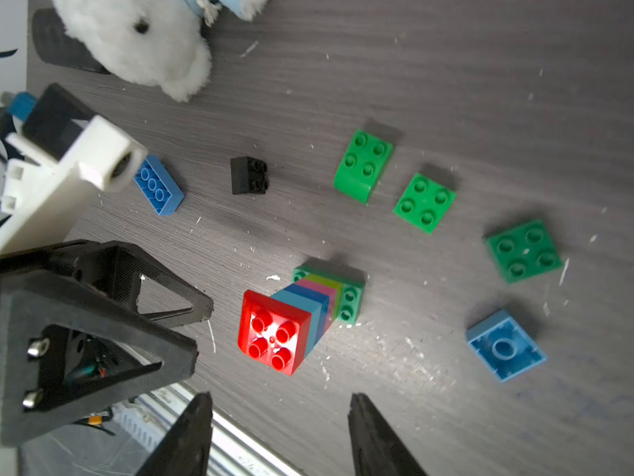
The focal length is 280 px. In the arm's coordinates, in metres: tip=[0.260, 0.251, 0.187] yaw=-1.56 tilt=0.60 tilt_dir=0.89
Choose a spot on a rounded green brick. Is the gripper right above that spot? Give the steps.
Rounded green brick: pixel (363, 169)
Where the gripper would land: (381, 290)
Error right in the picture: about -0.013 m
Error up in the picture: about 0.095 m
Picture right, in the arm's axes = (cos(yaw), sin(yaw)) = (cos(-1.56), sin(-1.56)) = (0.011, -1.000)
Picture up, in the arm's axes = (-sin(yaw), cos(yaw)) = (1.000, 0.011)
Move = error right * picture right + error up * picture up = -0.013 * (0.011, -1.000) + 0.095 * (1.000, 0.011) = (0.095, 0.014) m
Target = tip + move = (0.260, 0.251) + (0.095, 0.014) = (0.355, 0.265) m
Distance to move = sqrt(0.095^2 + 0.014^2) = 0.096 m
Lined up (within 0.02 m)? 0.096 >= 0.02, so no
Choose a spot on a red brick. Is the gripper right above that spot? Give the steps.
Red brick: pixel (273, 336)
Where the gripper would land: (381, 290)
Error right in the picture: about -0.042 m
Error up in the picture: about -0.007 m
Picture right, in the arm's axes = (cos(yaw), sin(yaw)) = (cos(-1.56), sin(-1.56)) = (0.011, -1.000)
Picture up, in the arm's axes = (-sin(yaw), cos(yaw)) = (1.000, 0.011)
Move = error right * picture right + error up * picture up = -0.042 * (0.011, -1.000) + (-0.007) * (1.000, 0.011) = (-0.007, 0.042) m
Target = tip + move = (0.260, 0.251) + (-0.007, 0.042) = (0.253, 0.293) m
Distance to move = sqrt((-0.007)^2 + 0.042^2) = 0.043 m
Lined up (within 0.02 m)? 0.043 >= 0.02, so no
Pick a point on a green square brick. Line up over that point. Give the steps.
Green square brick: pixel (424, 202)
Where the gripper would land: (381, 290)
Error right in the picture: about 0.032 m
Error up in the picture: about 0.071 m
Picture right, in the arm's axes = (cos(yaw), sin(yaw)) = (cos(-1.56), sin(-1.56)) = (0.011, -1.000)
Picture up, in the arm's axes = (-sin(yaw), cos(yaw)) = (1.000, 0.011)
Move = error right * picture right + error up * picture up = 0.032 * (0.011, -1.000) + 0.071 * (1.000, 0.011) = (0.071, -0.031) m
Target = tip + move = (0.260, 0.251) + (0.071, -0.031) = (0.331, 0.220) m
Distance to move = sqrt(0.071^2 + (-0.031)^2) = 0.077 m
Lined up to begin with (within 0.02 m)? 0.077 >= 0.02, so no
